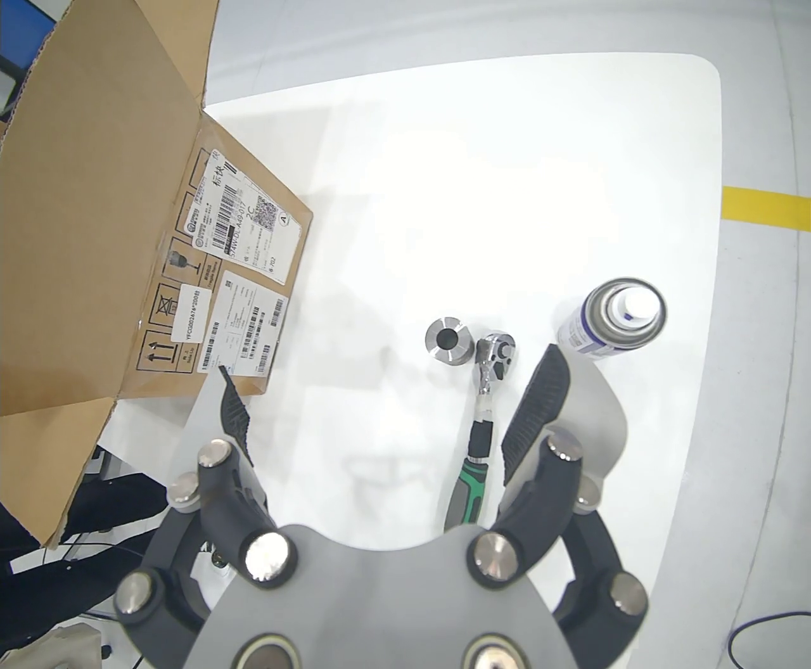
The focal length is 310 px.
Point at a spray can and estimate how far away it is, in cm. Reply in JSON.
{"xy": [623, 314], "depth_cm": 16.8}
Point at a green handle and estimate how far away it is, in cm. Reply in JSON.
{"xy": [469, 491], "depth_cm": 25.7}
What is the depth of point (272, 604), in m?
0.052
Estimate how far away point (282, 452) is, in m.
0.353
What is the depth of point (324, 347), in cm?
35.2
